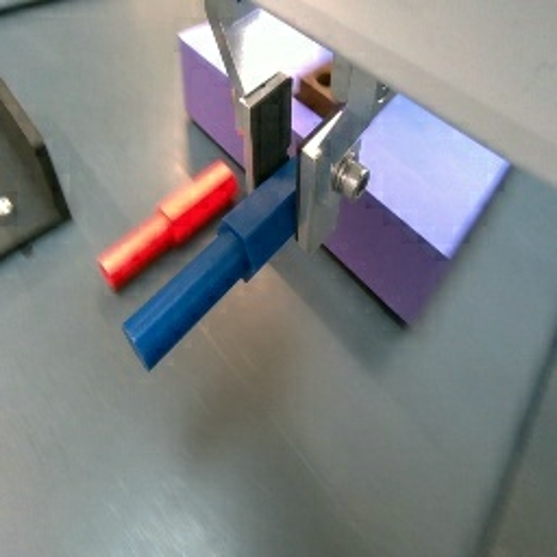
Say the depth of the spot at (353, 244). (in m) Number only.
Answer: 0.218
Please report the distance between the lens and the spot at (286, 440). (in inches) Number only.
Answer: 6.9
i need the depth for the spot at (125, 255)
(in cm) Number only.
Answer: 20.4
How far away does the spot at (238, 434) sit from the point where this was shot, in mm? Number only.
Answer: 176
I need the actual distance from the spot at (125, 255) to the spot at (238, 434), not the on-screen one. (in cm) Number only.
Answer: 10.4
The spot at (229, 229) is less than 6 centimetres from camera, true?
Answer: nope
